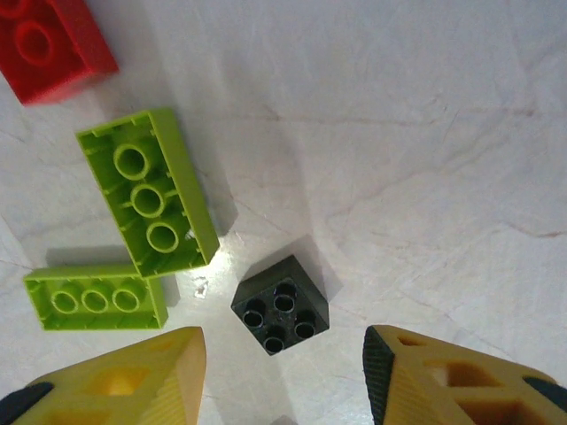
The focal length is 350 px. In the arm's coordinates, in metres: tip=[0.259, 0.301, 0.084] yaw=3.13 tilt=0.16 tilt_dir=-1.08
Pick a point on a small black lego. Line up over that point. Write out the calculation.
Small black lego: pixel (278, 303)
Spot straight below the gripper: (296, 242)
Offset right in the image ≈ -0.007 m
Offset up in the image ≈ -0.020 m
Image right, in the arm's axes = (cos(yaw), sin(yaw)) = (cos(3.13), sin(3.13)) = (-1.000, 0.012)
Image up, in the arm's axes = (-sin(yaw), cos(yaw)) = (-0.012, -1.000)
Move = offset right × image right + offset up × image up = -0.007 × (-1.000, 0.012) + (-0.020) × (-0.012, -1.000) = (0.007, 0.020) m
Target = tip + move = (0.259, 0.301) + (0.007, 0.020) = (0.266, 0.321) m
Distance to move = √(0.007² + 0.020²) = 0.021 m
Lined up before the move (within 0.02 m)? 0.021 ≥ 0.02, so no
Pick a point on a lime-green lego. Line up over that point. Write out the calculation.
Lime-green lego: pixel (136, 155)
Spot straight below the gripper: (296, 242)
Offset right in the image ≈ -0.062 m
Offset up in the image ≈ 0.042 m
Image right, in the arm's axes = (cos(yaw), sin(yaw)) = (cos(3.13), sin(3.13)) = (-1.000, 0.012)
Image up, in the arm's axes = (-sin(yaw), cos(yaw)) = (-0.012, -1.000)
Move = offset right × image right + offset up × image up = -0.062 × (-1.000, 0.012) + 0.042 × (-0.012, -1.000) = (0.061, -0.043) m
Target = tip + move = (0.259, 0.301) + (0.061, -0.043) = (0.320, 0.258) m
Distance to move = √(0.061² + (-0.043)²) = 0.075 m
Lined up before the move (within 0.02 m)? 0.075 ≥ 0.02, so no
